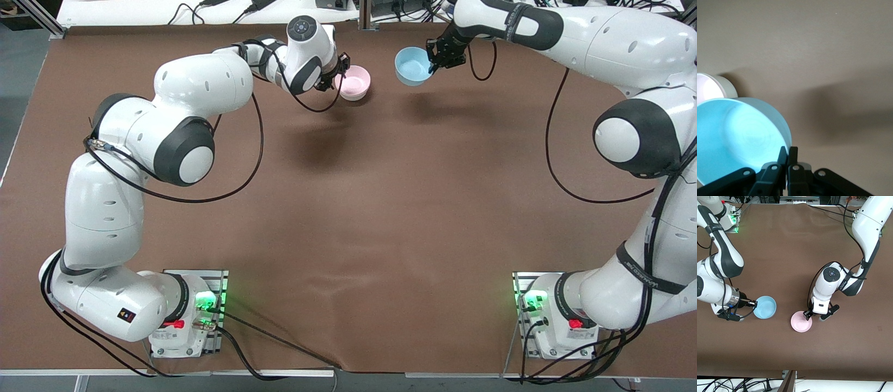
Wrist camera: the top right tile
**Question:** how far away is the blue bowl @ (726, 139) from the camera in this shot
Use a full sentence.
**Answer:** The distance between the lens and the blue bowl @ (726, 139) is 19.6 cm.

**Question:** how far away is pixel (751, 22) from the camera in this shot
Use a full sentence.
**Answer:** The distance between the lens and pixel (751, 22) is 31.7 cm.

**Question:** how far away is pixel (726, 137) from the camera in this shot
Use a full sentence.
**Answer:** The distance between the lens and pixel (726, 137) is 19.6 cm.

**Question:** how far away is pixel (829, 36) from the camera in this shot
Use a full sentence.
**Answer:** The distance between the lens and pixel (829, 36) is 27.2 cm.

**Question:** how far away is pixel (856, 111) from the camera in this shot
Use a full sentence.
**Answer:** The distance between the lens and pixel (856, 111) is 28.5 cm.

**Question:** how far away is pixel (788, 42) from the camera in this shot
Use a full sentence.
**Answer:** The distance between the lens and pixel (788, 42) is 30.0 cm.

